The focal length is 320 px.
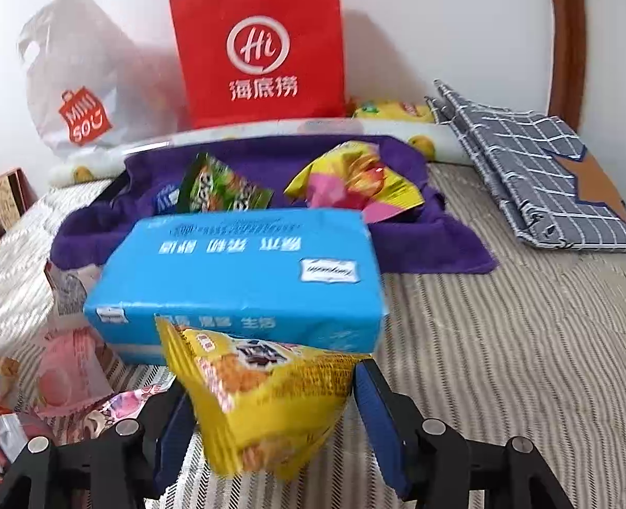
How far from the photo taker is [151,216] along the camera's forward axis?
0.954 ft

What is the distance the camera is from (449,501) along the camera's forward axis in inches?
1.85

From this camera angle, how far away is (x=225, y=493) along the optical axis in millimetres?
115

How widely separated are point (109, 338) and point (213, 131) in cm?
31.7

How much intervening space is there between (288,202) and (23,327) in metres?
0.28

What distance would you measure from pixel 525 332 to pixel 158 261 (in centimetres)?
24.1

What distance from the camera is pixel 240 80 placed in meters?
0.39

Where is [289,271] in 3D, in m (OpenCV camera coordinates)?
(-0.011, 0.008, 0.149)

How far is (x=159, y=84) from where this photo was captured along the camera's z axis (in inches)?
16.10

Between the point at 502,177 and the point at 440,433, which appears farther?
the point at 502,177

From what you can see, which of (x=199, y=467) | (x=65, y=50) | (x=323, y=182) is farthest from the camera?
(x=65, y=50)

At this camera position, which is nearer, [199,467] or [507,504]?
[507,504]

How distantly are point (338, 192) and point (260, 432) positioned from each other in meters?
0.19

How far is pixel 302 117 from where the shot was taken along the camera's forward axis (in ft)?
1.38

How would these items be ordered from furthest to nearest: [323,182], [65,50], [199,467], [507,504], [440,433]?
[65,50] → [323,182] → [199,467] → [440,433] → [507,504]

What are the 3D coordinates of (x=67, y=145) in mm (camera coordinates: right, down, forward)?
(-393, -193, 390)

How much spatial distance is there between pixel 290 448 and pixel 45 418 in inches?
5.84

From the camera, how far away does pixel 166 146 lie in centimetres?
38.0

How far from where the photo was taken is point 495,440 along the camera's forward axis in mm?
130

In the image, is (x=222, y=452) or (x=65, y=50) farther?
(x=65, y=50)

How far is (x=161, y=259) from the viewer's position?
0.16m

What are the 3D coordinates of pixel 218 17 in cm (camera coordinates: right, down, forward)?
(-11.3, -32.1, 32.7)

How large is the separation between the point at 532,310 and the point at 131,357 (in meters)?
0.28
